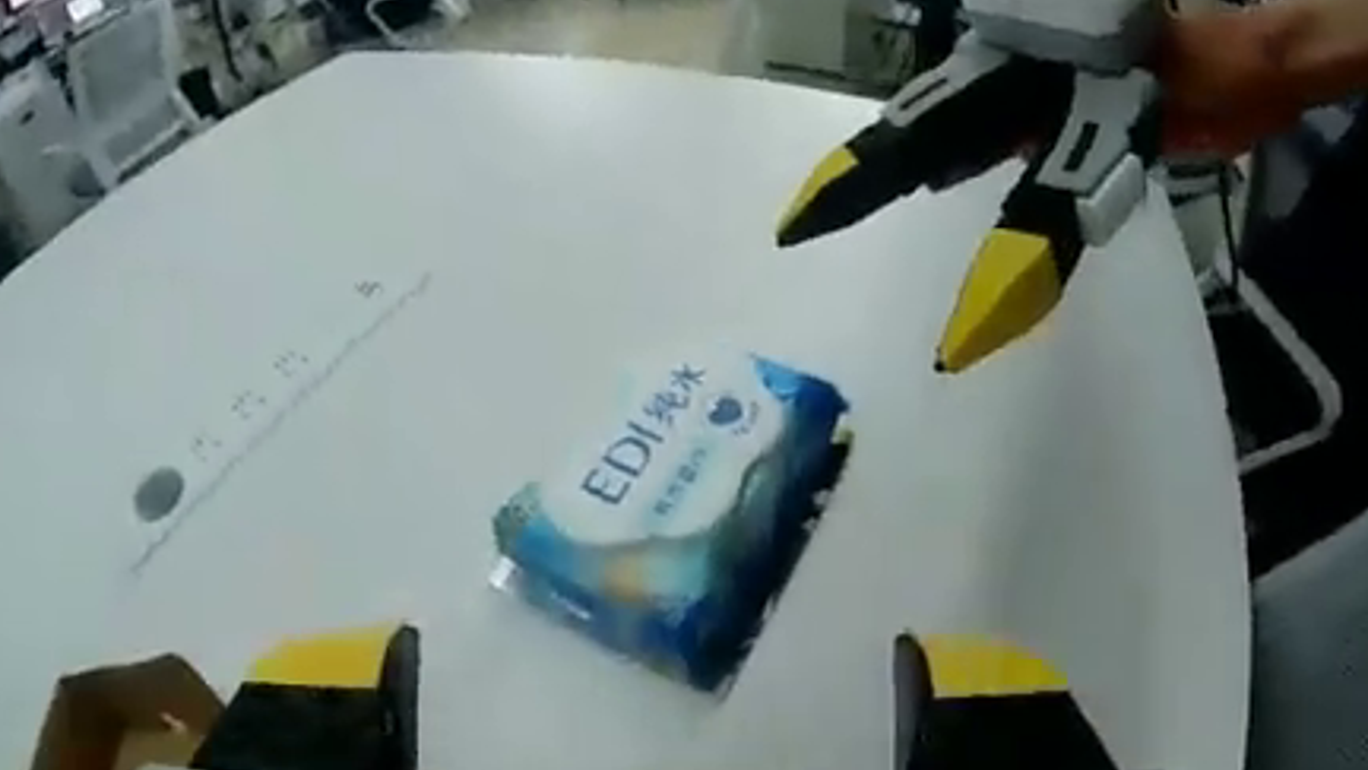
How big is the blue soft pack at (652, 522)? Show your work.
Real span ≈ 13.3 cm
Opposite edges: (594, 635), (739, 357)
Span in the image = √((739 - 594)² + (635 - 357)²) = 314 px
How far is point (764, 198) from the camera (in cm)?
52.6
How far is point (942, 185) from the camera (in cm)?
26.2
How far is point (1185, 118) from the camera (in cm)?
18.9
